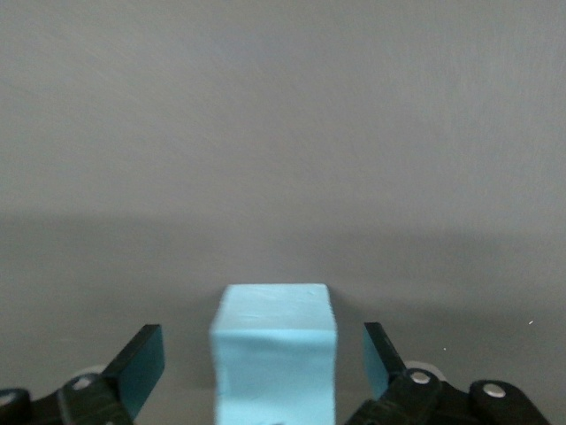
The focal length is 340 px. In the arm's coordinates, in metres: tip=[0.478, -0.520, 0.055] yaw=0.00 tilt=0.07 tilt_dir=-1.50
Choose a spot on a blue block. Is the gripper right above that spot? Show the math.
Blue block: at (273, 349)
Going straight down, the gripper lands at: (265, 333)
Gap right in the picture: about 0.004 m
Gap up in the picture: about -0.009 m
Picture right, in the arm's axes = (cos(yaw), sin(yaw)) = (cos(0.00), sin(0.00)) = (1.000, 0.000)
Picture up, in the arm's axes = (-sin(yaw), cos(yaw)) = (0.000, 1.000)
Move = gap right * picture right + gap up * picture up = 0.004 * (1.000, 0.000) + (-0.009) * (0.000, 1.000) = (0.004, -0.009) m
Goal = tip + move = (0.478, -0.520) + (0.004, -0.009) = (0.482, -0.529) m
Distance to move = sqrt(0.004^2 + (-0.009)^2) = 0.010 m
Lined up (within 0.02 m)? 0.010 < 0.02, so yes
